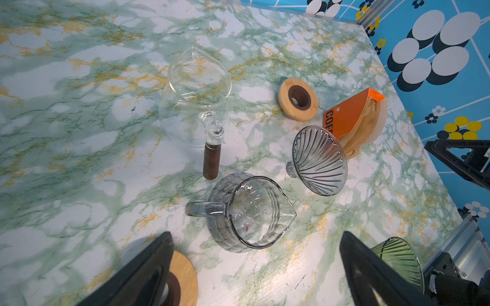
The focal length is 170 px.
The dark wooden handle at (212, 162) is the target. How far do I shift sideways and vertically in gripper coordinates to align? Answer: 2.2 inches to the left and 1.5 inches down
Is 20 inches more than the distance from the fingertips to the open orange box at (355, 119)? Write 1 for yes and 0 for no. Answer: 1
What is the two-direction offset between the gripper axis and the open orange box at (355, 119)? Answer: 7.9 inches to the right and 1.1 inches down
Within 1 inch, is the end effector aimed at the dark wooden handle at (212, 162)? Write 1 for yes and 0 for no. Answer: 0
